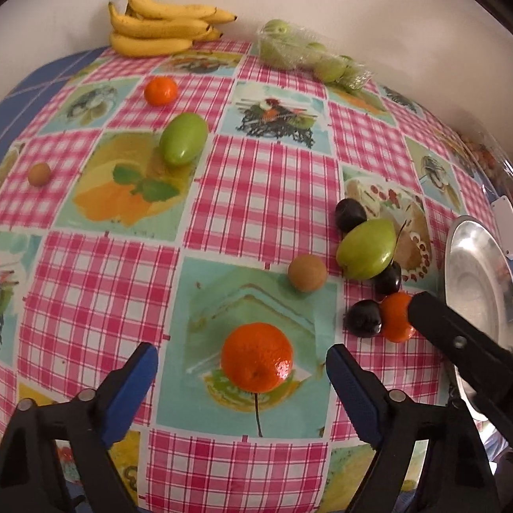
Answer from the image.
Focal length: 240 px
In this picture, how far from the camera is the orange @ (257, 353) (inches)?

~4.7 inches

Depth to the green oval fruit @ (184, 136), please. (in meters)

~0.161 meters

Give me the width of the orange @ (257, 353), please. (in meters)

~0.039 meters

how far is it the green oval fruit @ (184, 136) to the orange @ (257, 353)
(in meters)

~0.162 meters

